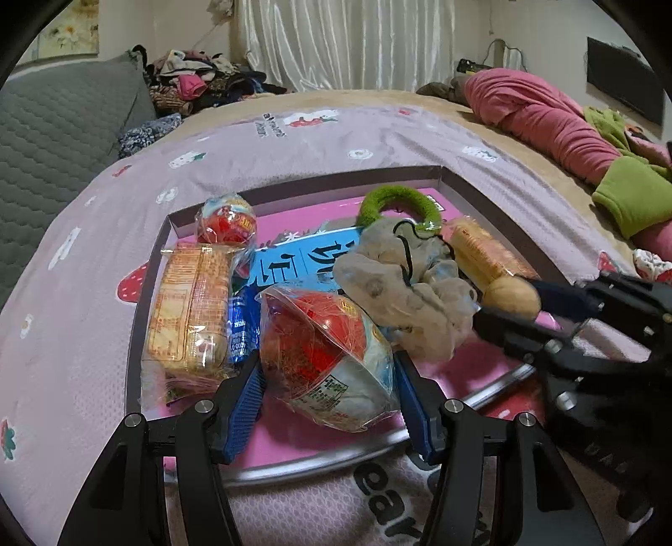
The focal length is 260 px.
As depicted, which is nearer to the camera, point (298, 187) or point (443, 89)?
point (298, 187)

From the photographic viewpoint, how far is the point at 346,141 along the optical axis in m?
0.366

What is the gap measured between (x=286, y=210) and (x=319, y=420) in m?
0.204

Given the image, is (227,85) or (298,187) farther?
(227,85)

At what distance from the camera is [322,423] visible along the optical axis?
9.6cm

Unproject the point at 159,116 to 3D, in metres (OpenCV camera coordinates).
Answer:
(-0.978, -0.975, 0.980)

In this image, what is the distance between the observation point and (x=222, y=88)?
1113mm

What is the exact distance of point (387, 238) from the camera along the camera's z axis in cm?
13.8

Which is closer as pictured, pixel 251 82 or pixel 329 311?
pixel 329 311

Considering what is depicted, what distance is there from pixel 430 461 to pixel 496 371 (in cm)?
10.2

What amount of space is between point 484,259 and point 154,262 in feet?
0.828

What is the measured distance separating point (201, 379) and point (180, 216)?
0.180m

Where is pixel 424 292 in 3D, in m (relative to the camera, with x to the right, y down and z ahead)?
(0.037, 0.002, 0.100)

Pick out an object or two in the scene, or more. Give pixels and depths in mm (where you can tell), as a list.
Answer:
- pink quilt [538,113]
- beige scrunchie [403,290]: 101 mm
- shallow box [457,179]: 244 mm
- smaller wrapped snack ball [227,220]: 168 mm
- blue printed card [294,261]: 201 mm

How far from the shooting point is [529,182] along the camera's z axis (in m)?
0.311

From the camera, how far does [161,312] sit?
4.27 inches

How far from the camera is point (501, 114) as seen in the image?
1.708ft

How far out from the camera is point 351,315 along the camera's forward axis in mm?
97
